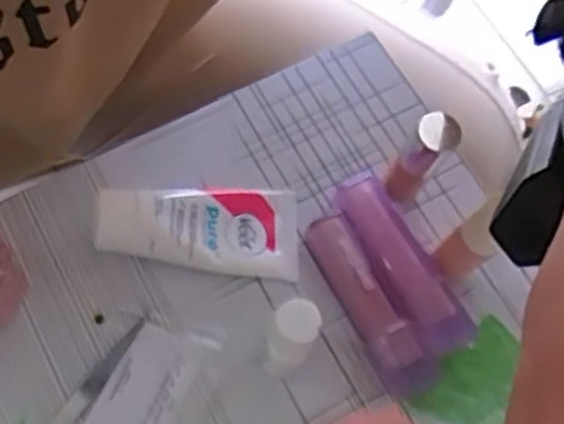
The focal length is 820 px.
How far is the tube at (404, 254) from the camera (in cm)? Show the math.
Edges: (346, 181), (456, 349)
Real size ≈ 9.5 cm
Apparent size = √((456 − 346)² + (349 − 181)²) = 201 px
Distance = focal length × real size / apparent size = 820 × 9.5 / 201 = 38.8 cm
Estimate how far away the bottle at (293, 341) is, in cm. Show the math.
Edges: (304, 298), (278, 376)
Real size ≈ 3.5 cm
Apparent size = √((304 − 278)² + (376 − 298)²) = 82 px
Distance = focal length × real size / apparent size = 820 × 3.5 / 82 = 35.0 cm
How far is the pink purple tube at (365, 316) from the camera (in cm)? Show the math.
Edges: (314, 221), (421, 389)
Real size ≈ 9.1 cm
Apparent size = √((421 − 314)² + (389 − 221)²) = 199 px
Distance = focal length × real size / apparent size = 820 × 9.1 / 199 = 37.5 cm
